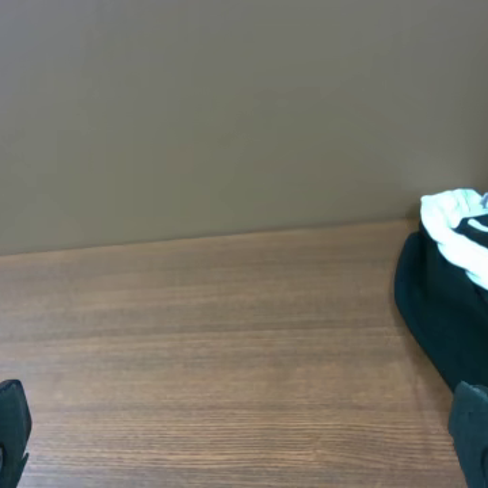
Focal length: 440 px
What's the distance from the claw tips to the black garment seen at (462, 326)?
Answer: roughly 33.2 centimeters
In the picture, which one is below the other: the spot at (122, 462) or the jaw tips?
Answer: the spot at (122, 462)
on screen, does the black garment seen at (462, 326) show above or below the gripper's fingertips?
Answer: above
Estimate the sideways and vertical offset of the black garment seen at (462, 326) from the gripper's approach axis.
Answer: right 18.0 centimeters, then down 14.7 centimeters
